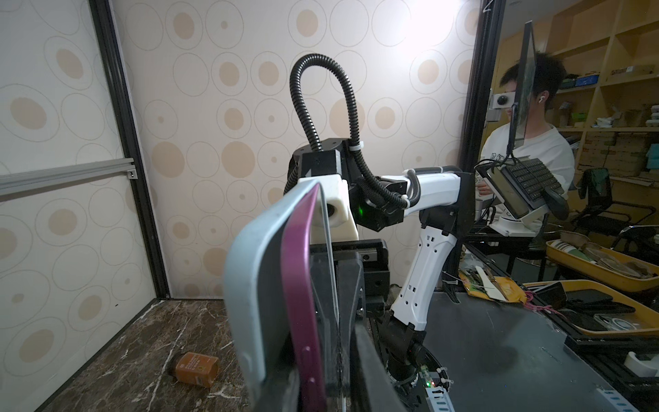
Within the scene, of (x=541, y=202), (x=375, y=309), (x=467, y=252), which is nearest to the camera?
(x=375, y=309)

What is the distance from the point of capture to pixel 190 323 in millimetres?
677

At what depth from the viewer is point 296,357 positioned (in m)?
0.067

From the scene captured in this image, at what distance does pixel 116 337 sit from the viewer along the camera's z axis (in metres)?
0.635

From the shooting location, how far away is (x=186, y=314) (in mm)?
712

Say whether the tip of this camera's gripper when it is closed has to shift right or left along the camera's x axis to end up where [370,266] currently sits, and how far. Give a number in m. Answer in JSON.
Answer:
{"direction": "right", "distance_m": 0.041}

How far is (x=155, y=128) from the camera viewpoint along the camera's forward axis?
708 mm

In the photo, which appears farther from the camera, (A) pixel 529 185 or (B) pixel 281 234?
(A) pixel 529 185

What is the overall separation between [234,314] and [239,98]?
73.8cm

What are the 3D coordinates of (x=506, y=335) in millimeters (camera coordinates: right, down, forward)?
(491, 331, 628)

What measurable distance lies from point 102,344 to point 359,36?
1.052m

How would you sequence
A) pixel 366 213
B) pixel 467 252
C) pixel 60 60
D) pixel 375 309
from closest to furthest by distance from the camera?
pixel 375 309 < pixel 366 213 < pixel 60 60 < pixel 467 252

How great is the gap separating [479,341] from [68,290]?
1045 millimetres

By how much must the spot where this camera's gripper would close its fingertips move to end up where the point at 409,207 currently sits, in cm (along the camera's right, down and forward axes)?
(11.9, -4.8, 23.4)

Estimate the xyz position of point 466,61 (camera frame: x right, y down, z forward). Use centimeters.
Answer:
(38.7, -37.4, 63.6)

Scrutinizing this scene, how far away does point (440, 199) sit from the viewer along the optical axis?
1.341 feet

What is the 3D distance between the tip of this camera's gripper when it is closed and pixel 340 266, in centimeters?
9.9

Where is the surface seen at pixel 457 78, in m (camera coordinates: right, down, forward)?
(0.369, -0.337, 0.649)

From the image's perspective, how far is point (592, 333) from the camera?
0.668 m

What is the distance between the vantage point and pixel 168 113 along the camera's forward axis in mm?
697

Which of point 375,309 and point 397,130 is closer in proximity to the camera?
point 375,309

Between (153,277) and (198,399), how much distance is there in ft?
1.599

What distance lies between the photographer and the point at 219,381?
0.520 meters

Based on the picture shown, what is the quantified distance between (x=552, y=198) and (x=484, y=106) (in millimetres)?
351

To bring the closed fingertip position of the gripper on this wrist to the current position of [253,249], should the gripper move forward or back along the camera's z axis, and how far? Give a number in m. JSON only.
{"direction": "back", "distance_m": 0.031}

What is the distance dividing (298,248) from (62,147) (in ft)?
2.613

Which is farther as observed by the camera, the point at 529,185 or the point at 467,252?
the point at 467,252
